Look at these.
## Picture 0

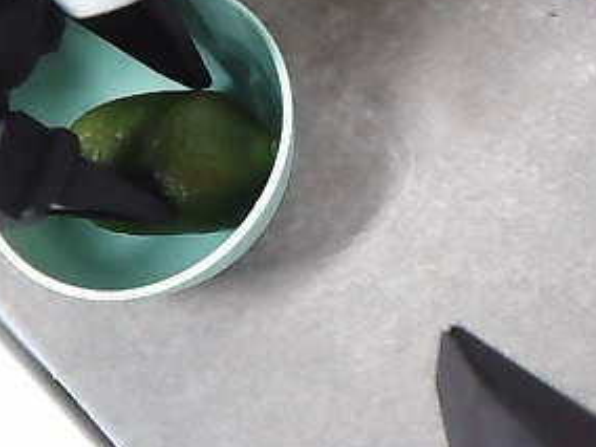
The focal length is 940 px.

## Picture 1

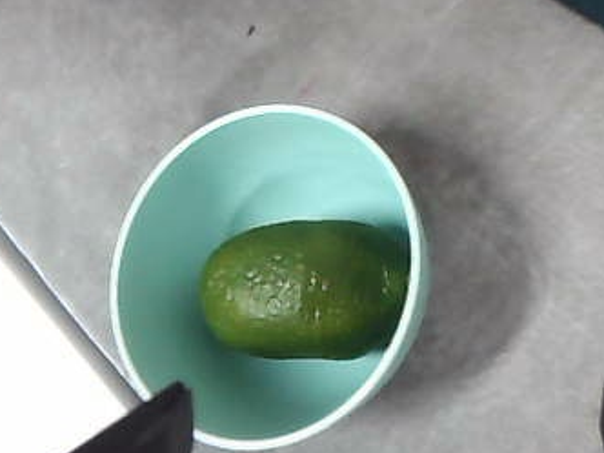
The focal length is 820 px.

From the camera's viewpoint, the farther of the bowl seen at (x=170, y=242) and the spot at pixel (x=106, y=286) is the spot at pixel (x=106, y=286).
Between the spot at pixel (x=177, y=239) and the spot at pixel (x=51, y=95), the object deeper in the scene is the spot at pixel (x=51, y=95).
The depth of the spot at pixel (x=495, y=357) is 29.9 cm.
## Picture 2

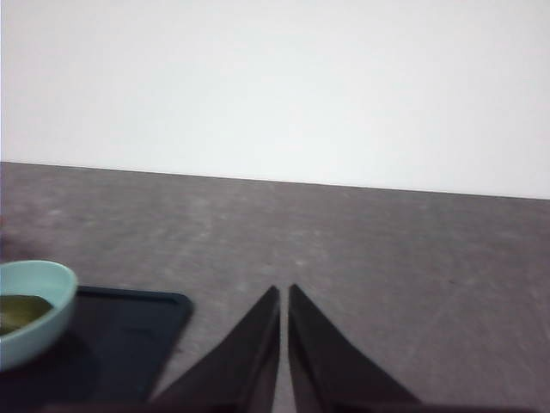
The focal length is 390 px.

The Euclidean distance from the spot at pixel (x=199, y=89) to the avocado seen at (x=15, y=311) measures 47.3 cm.
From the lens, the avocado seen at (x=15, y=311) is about 33.3 cm away.
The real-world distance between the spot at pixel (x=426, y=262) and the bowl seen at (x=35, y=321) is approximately 43.3 cm.
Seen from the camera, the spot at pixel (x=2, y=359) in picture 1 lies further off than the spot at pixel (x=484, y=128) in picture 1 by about 8.5 cm.
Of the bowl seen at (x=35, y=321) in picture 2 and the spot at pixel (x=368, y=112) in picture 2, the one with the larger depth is the spot at pixel (x=368, y=112) in picture 2.
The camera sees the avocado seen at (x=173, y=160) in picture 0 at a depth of 31.8 cm.
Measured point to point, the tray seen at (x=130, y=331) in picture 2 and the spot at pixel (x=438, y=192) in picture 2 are 56.0 cm apart.
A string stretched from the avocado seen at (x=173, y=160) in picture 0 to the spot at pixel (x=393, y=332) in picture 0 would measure 9.9 cm.
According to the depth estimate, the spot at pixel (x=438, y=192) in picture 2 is 70.6 cm from the camera.
